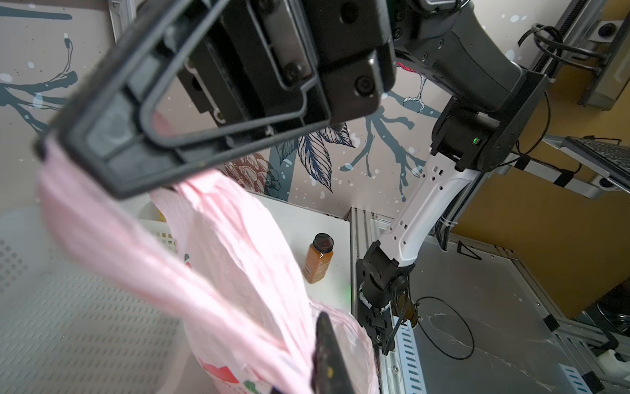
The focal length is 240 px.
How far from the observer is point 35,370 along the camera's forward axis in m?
0.323

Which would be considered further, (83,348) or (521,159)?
(521,159)

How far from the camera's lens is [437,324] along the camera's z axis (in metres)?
0.551

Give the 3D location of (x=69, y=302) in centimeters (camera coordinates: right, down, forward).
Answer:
(-40.9, 16.3, 39.3)

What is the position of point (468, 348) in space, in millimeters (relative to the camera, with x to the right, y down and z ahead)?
(322, 297, 526)

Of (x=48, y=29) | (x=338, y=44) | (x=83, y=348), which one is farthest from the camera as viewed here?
(x=48, y=29)

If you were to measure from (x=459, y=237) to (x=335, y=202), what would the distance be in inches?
17.32

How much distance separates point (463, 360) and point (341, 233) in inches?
14.57

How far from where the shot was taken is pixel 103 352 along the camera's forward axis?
0.356 metres

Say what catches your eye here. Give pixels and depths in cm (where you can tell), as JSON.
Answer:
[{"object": "white perforated basket", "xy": [40, 312], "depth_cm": 37.2}, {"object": "stretched pink handle", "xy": [159, 270]}]

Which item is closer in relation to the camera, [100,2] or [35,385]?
[35,385]

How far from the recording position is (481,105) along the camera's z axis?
0.959 ft

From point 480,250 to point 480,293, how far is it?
0.659ft

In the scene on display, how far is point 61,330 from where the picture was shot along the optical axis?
1.189 feet

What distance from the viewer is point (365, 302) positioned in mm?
528

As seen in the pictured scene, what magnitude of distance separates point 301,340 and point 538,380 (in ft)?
2.285

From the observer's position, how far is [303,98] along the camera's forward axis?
0.085 meters

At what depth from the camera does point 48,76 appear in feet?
1.671
